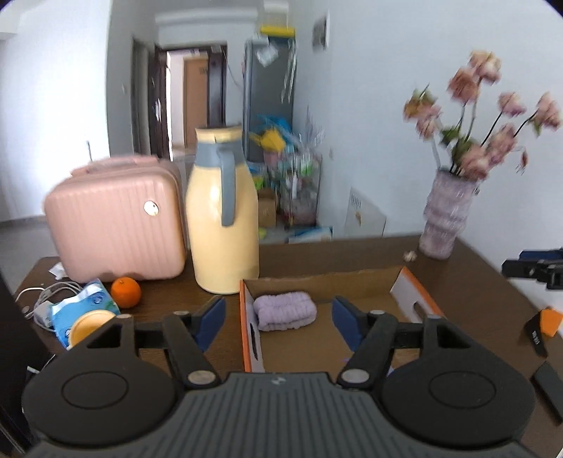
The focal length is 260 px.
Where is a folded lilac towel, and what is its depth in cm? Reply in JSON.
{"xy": [285, 312], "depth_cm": 42.9}
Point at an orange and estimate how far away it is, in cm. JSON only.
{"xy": [126, 291], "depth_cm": 43.3}
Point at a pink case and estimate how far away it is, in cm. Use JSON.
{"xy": [116, 222], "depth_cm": 42.8}
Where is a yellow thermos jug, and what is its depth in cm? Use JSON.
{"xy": [223, 211], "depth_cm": 40.1}
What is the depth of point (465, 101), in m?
0.372
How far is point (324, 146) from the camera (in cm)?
202.3
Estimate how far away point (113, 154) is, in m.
2.231
